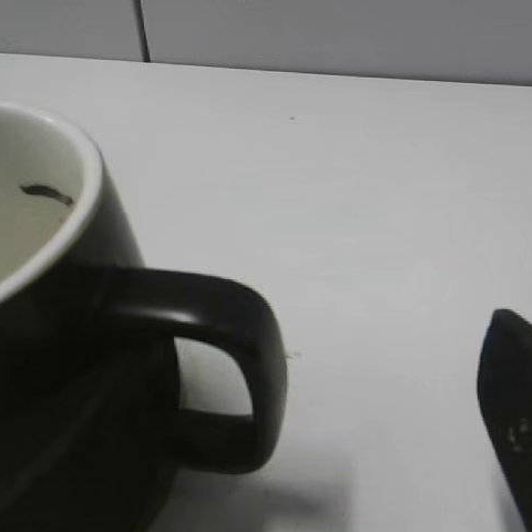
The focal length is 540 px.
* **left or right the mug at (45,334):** left
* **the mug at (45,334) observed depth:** 3in
